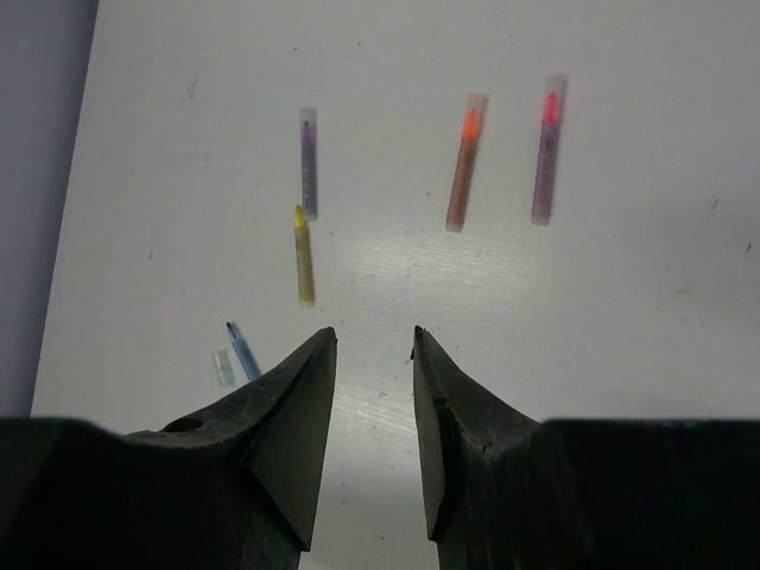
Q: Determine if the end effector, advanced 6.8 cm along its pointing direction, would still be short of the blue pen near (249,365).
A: Yes
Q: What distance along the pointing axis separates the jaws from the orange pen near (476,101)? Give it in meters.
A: 0.302 m
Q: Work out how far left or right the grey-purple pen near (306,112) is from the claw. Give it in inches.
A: Left 3.4 in
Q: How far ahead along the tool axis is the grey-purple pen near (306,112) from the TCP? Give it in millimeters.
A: 374 mm
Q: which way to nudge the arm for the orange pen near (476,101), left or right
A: Right
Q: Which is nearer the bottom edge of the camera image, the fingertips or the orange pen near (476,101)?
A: The fingertips
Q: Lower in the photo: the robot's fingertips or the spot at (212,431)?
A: The spot at (212,431)
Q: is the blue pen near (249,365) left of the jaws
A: Yes
